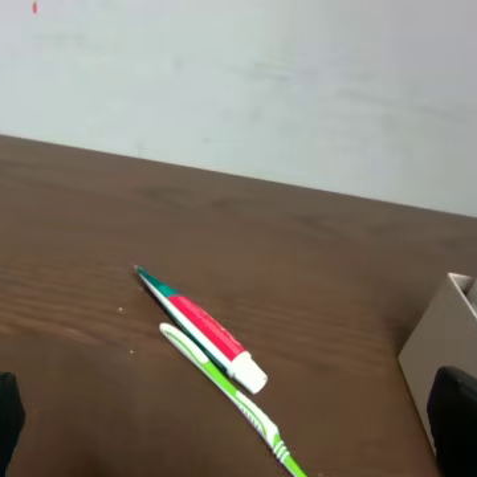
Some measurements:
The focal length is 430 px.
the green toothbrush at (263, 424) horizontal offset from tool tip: Right by 3 cm
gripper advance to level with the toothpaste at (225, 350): 17 cm
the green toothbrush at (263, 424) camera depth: 28 cm
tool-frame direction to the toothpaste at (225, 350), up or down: Down
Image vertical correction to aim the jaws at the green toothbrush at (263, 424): Down
